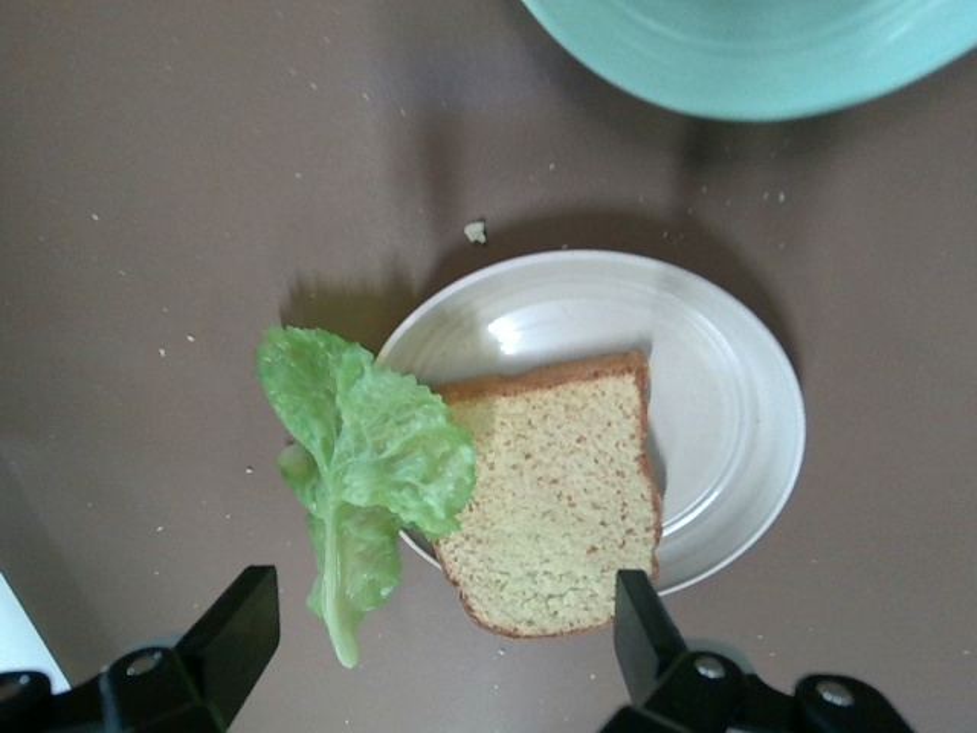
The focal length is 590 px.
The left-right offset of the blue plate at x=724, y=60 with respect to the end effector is 87mm right.
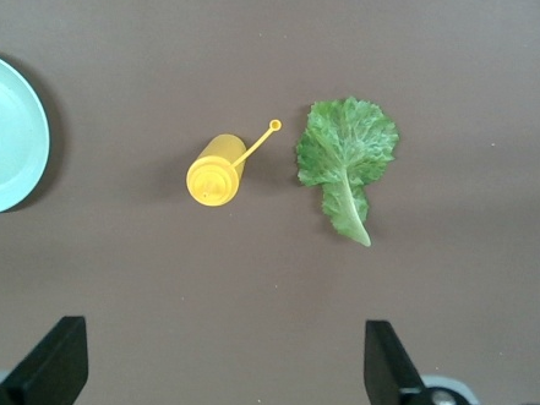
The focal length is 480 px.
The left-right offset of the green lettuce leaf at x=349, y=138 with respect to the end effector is 116mm right.
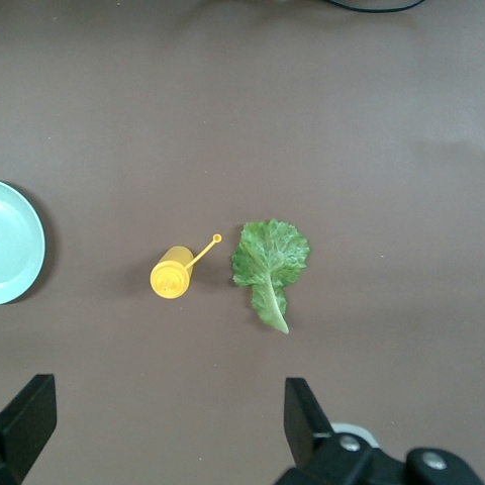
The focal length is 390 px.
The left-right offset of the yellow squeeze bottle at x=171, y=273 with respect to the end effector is 20mm left.
